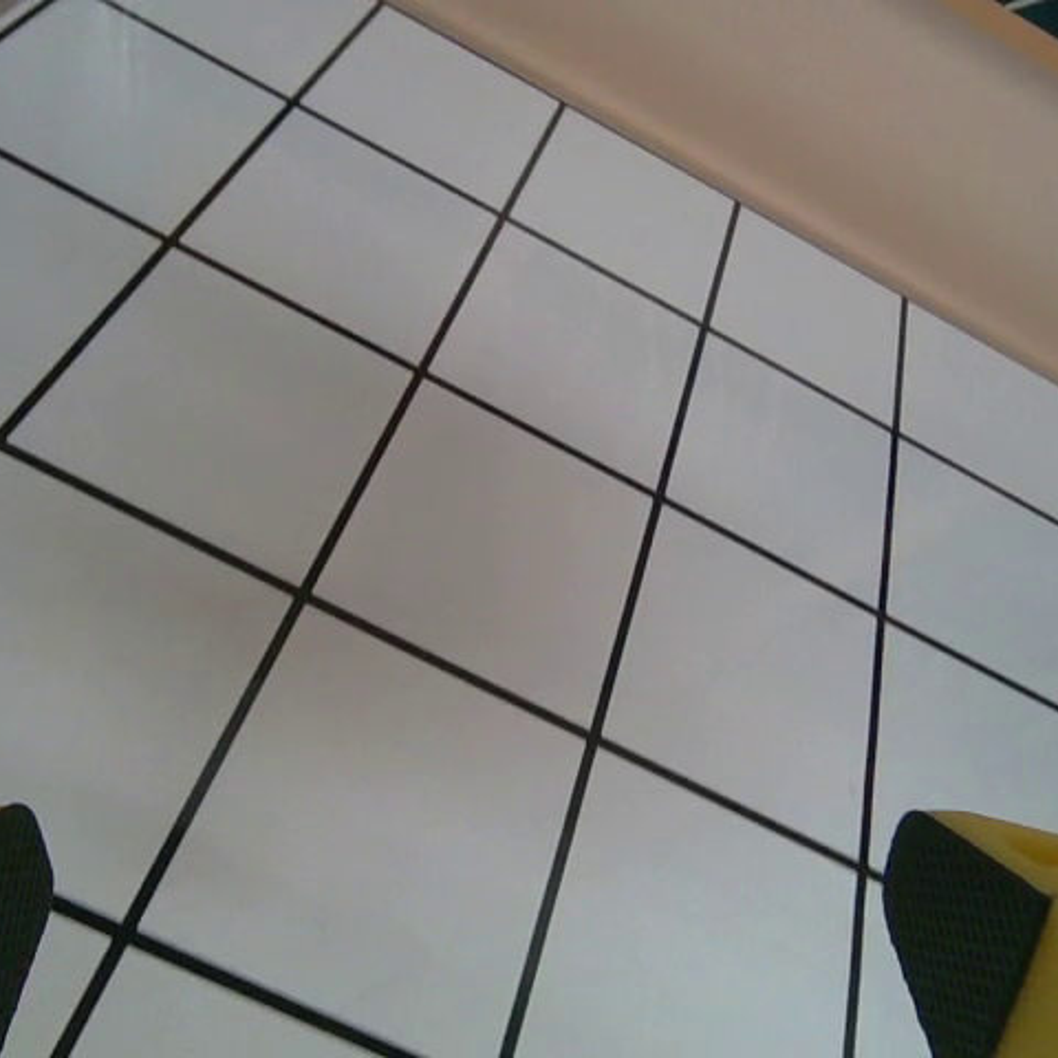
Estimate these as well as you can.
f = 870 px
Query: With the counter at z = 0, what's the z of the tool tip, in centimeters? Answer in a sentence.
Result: The tips are 14.6 centimetres up.
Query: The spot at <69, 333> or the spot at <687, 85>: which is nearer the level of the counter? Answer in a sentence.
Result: The spot at <69, 333> is lower.
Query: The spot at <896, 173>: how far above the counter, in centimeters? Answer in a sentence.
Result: It's 3.6 centimetres up.
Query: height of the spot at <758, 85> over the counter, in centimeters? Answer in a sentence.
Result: Its height is 3.9 centimetres.
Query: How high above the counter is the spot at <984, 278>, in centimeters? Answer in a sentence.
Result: It's 1.5 centimetres up.
